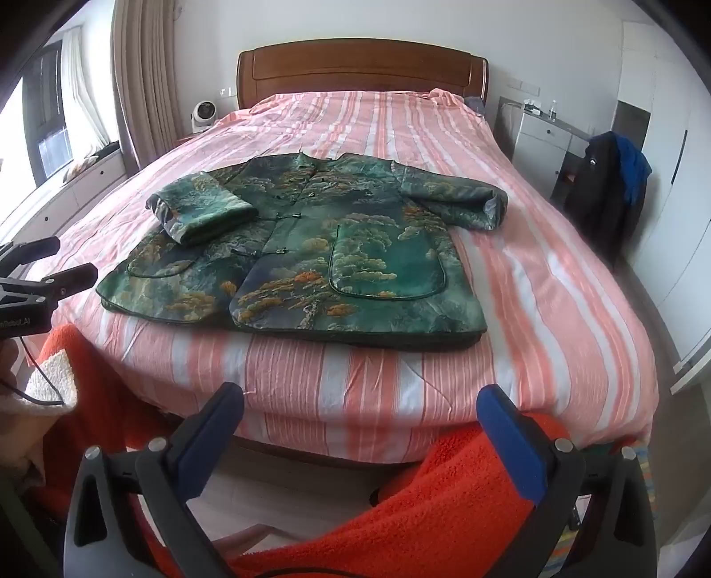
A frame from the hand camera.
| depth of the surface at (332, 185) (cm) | 52.0 |
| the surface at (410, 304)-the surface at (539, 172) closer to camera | surface at (410, 304) |
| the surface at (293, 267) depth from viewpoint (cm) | 33.7 |
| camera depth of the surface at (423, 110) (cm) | 144.6 |
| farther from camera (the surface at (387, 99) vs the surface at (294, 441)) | surface at (387, 99) |
